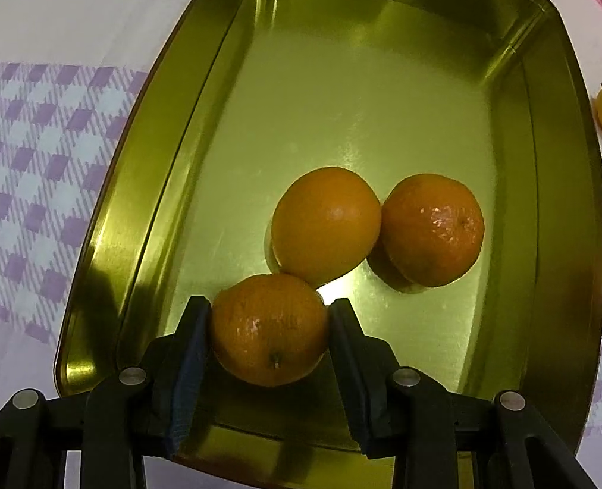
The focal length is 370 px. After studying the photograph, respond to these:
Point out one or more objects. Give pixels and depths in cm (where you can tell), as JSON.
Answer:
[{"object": "dark orange mandarin", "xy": [268, 329], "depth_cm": 10.3}, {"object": "gold tin tray", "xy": [581, 143]}]

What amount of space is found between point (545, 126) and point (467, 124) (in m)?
0.046

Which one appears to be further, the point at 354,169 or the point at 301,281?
the point at 354,169

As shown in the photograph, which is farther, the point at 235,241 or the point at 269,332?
the point at 235,241

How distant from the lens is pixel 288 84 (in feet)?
0.523

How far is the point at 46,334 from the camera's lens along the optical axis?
0.128m

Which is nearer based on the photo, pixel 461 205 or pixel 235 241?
pixel 461 205

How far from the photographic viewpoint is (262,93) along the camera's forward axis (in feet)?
0.516

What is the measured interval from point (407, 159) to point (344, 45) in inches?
2.71

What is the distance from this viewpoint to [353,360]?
89 millimetres

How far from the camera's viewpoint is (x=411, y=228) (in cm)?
11.7

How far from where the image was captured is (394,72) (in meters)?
0.166

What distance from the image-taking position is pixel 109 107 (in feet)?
0.494

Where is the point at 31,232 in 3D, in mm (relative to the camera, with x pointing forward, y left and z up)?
(135, 123, 3)

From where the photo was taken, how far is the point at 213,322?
10.7 cm

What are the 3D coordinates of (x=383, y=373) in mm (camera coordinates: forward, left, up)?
(84, -20, -32)

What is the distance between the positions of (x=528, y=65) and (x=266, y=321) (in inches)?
8.07

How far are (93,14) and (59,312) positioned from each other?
0.174 metres
